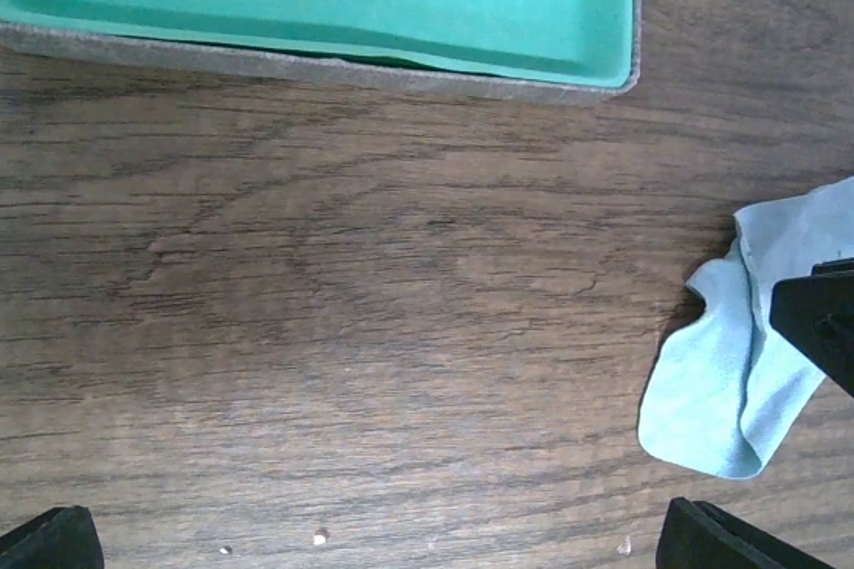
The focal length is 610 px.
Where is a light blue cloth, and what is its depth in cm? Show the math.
Position in the image: (730, 386)
Opposite edges: (701, 470), (806, 195)
Size in pixels = √((806 - 701)² + (470 - 195)²) = 294 px
True size ≈ 10.1 cm
Distance from the camera = focal length × true size / size in pixels = 610 × 10.1 / 294 = 21.0 cm
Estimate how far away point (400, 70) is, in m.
0.144
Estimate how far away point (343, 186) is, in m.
0.157
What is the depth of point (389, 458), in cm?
16.4
